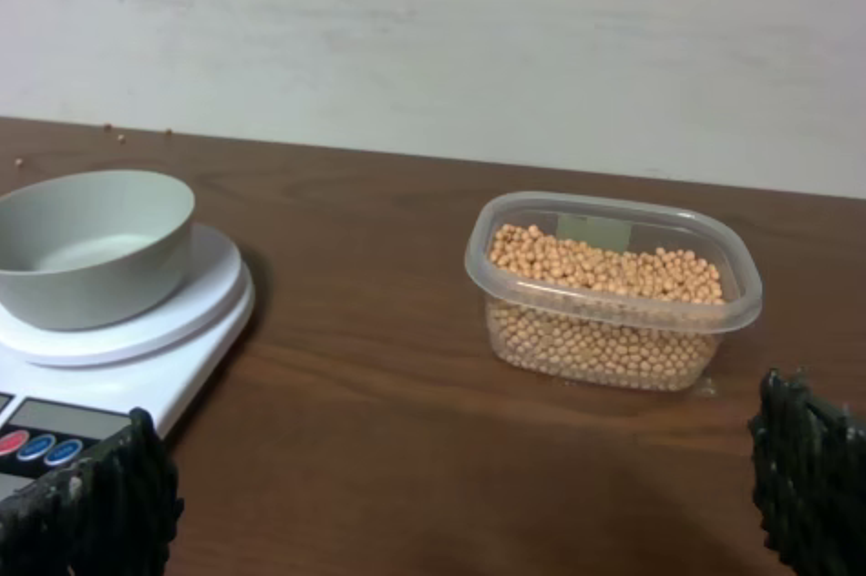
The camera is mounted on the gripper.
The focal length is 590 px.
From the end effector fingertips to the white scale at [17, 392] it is 300 mm.
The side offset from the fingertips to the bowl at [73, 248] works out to 236 mm left.
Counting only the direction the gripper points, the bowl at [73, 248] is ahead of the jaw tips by 264 mm.
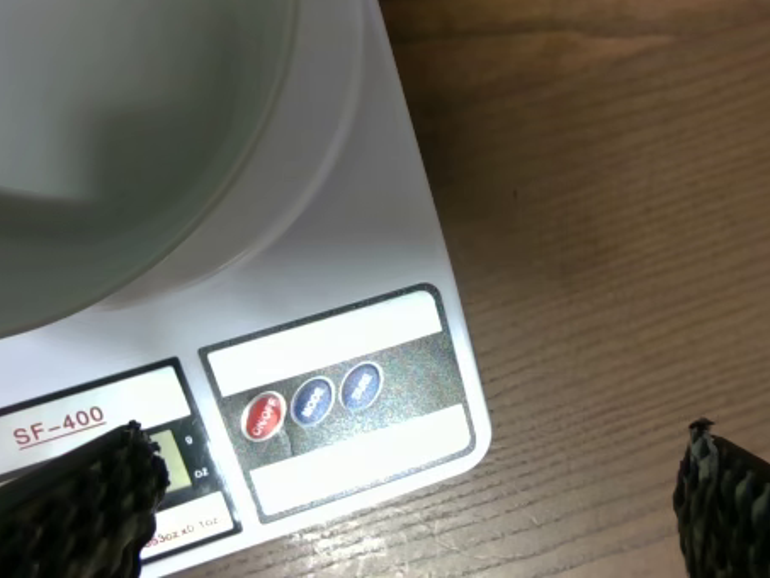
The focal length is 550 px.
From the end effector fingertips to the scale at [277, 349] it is 71 mm.
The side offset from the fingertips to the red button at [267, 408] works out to 43 mm left.
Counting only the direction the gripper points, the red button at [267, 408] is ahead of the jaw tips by 52 mm.
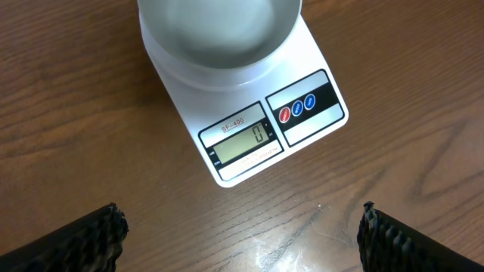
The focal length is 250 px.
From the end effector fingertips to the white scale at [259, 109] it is 155 mm.
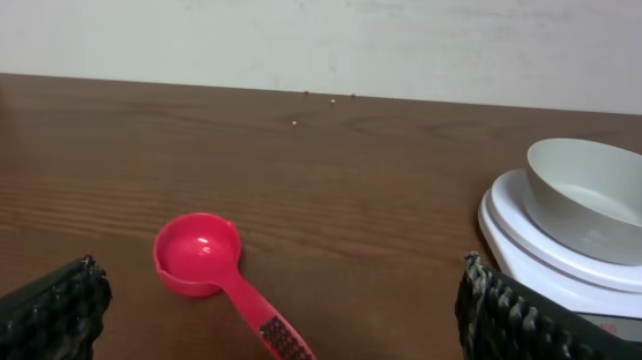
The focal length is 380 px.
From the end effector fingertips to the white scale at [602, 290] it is 294 mm.
